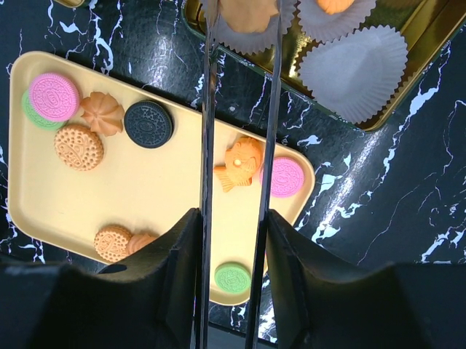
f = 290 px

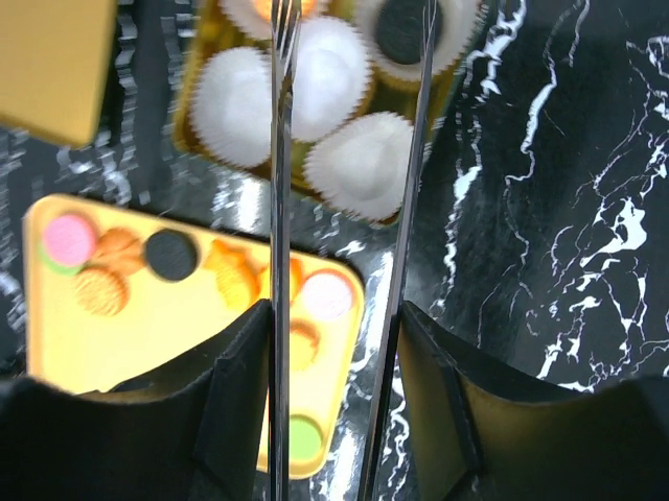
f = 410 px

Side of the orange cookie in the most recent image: left.
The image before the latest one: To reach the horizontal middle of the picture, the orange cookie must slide right.
